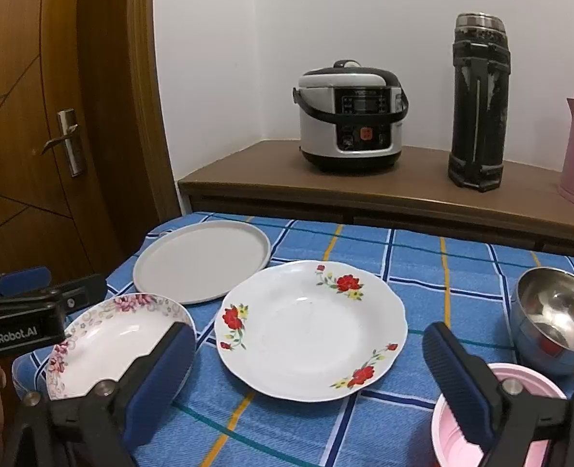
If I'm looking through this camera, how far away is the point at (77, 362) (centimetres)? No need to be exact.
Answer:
23
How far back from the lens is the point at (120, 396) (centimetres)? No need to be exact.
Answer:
6
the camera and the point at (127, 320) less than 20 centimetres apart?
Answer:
no
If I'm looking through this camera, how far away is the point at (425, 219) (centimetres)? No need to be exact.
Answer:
44
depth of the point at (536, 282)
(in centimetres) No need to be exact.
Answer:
23
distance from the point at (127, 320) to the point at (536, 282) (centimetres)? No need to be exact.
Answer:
45
